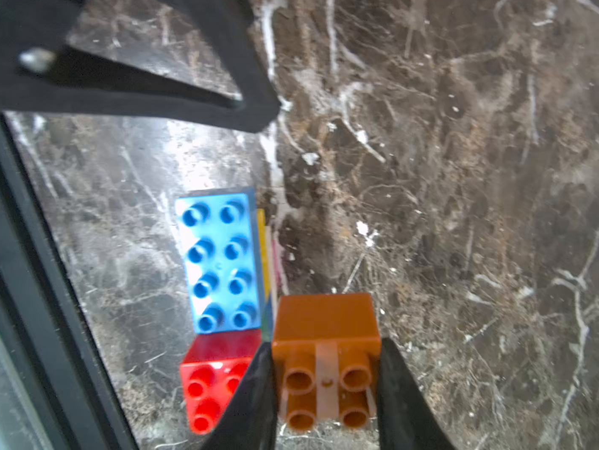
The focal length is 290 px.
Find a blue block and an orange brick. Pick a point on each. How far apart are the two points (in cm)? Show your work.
Blue block: at (218, 233), depth ≈ 13.1 cm
Orange brick: at (326, 346), depth ≈ 8.2 cm
Difference in the image plane ≈ 5.5 cm
Depth difference = 13.1 - 8.2 = 4.9 cm
Total distance = √(difference in the image plane² + depth difference²) = √(5.5² + 4.9²) = 7.4 cm
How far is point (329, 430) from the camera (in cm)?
24.8
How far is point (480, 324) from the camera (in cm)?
24.0
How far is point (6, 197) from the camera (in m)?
0.20
